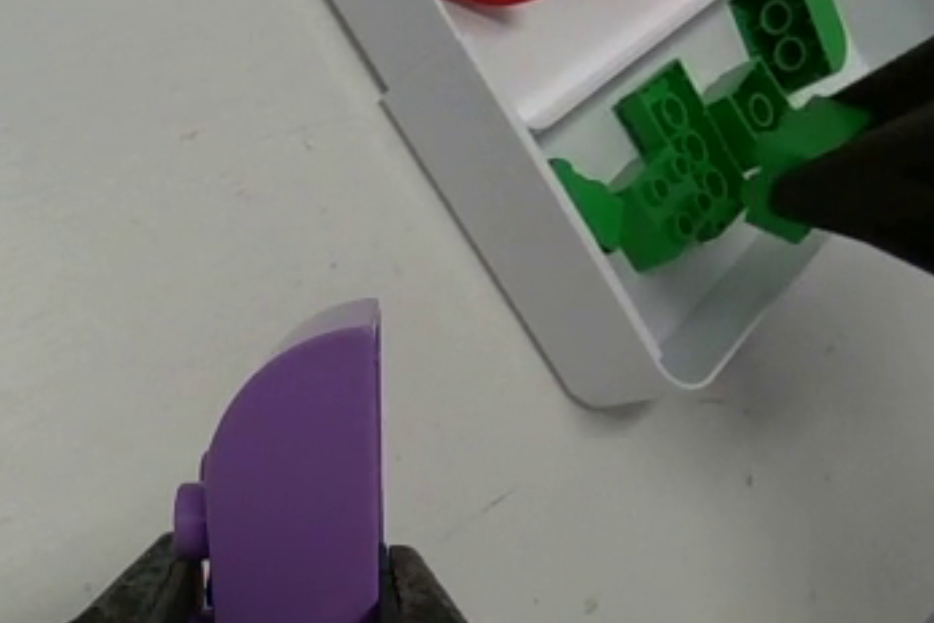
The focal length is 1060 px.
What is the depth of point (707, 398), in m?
0.406
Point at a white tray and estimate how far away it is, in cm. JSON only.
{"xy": [602, 337], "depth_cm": 33.9}
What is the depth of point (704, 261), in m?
0.409
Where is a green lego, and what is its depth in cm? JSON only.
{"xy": [787, 20], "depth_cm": 43.5}
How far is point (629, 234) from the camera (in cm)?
37.5
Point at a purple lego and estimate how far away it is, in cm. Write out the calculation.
Pixel: (285, 503)
Edges: (210, 574), (379, 574)
Apparent span = 379 - 210 = 169 px
Real span: about 1.9 cm
Depth = focal length * real span / apparent span = 1060 * 1.9 / 169 = 11.9 cm
